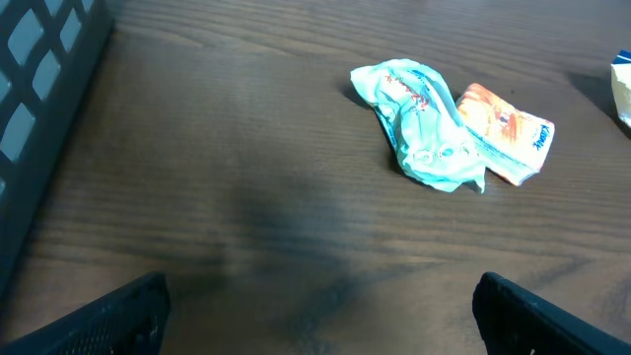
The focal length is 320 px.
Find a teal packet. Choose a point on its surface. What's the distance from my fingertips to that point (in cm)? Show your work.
Where the fingertips would meet: at (314, 291), depth: about 9.5 cm
Teal packet: at (401, 88), depth: about 22.5 cm
Ahead = object depth - fingertip depth = 22.5 - 9.5 = 13.0 cm
Right of the fingertips: about 6.0 cm
Down from the fingertips: about -9.7 cm
Straight-line distance = sqrt(ahead^2 + right^2 + down^2) = sqrt(13.0^2 + 6.0^2 + (-9.7)^2) = 17.3 cm
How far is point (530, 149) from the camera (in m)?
0.226
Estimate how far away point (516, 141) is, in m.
0.228
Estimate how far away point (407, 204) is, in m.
0.220
